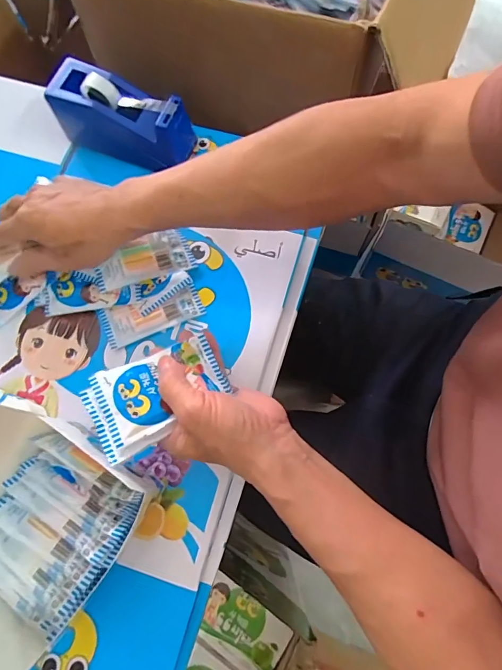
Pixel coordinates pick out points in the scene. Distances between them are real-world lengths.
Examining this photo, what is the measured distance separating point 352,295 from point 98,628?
1.419 feet

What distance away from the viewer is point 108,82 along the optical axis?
417 mm

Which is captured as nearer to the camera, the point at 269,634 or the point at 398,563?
the point at 398,563

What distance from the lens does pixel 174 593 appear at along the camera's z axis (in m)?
0.345

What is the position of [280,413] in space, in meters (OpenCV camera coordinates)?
(0.025, 0.065, 0.326)

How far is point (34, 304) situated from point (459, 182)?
1.320 feet

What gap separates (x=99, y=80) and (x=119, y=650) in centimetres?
54.1

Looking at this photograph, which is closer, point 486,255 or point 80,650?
point 80,650

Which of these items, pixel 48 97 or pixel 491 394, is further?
pixel 48 97

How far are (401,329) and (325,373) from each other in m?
0.110

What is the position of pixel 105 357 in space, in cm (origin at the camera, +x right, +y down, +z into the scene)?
(-14.9, 2.3, 40.4)

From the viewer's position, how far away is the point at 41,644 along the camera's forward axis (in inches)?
11.80

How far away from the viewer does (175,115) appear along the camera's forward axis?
422 mm

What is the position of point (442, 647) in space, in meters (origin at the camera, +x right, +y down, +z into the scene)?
(0.122, 0.199, 0.252)

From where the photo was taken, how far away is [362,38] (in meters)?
0.361

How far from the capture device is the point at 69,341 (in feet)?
1.360

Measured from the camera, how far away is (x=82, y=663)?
33.1cm

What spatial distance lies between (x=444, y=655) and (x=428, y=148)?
0.323 metres

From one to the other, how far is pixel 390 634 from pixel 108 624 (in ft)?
0.759

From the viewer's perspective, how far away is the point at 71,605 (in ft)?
1.010

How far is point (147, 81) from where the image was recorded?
48.2 cm

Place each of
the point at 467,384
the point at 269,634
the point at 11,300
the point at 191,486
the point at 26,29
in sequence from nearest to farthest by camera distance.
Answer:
1. the point at 467,384
2. the point at 191,486
3. the point at 11,300
4. the point at 269,634
5. the point at 26,29

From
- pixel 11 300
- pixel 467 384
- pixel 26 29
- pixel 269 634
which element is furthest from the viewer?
pixel 26 29
